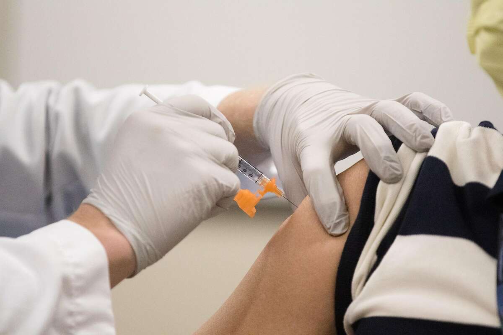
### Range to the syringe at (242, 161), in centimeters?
The depth is 48.8 cm.

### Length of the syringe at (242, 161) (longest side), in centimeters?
I'd put the syringe at (242, 161) at 14.4 cm.

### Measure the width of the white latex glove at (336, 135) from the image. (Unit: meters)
Approximately 0.109 m.

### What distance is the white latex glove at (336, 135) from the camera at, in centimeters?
Close to 47.0 cm.

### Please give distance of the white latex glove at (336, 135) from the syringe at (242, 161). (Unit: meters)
It comes to 0.074 m.

